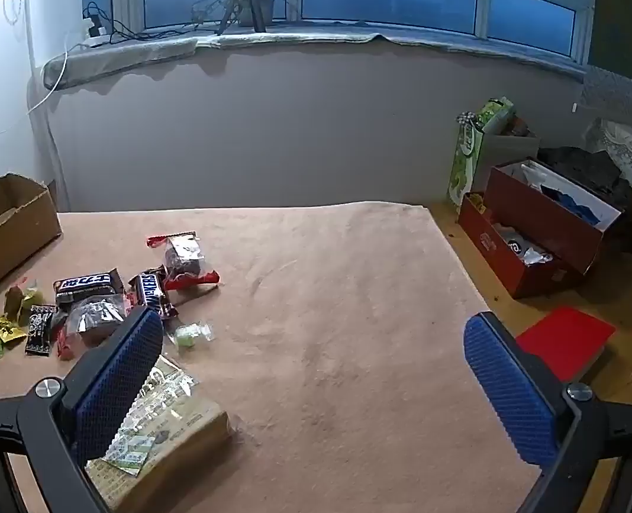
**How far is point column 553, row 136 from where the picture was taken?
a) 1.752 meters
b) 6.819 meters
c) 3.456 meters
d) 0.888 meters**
d

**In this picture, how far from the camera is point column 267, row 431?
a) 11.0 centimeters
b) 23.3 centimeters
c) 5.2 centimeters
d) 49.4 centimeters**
b

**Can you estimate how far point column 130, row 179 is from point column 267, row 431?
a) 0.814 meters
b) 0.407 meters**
a

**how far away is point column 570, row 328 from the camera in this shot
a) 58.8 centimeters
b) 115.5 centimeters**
a

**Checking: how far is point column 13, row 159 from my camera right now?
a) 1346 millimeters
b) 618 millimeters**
b

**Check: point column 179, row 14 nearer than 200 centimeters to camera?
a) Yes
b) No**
a

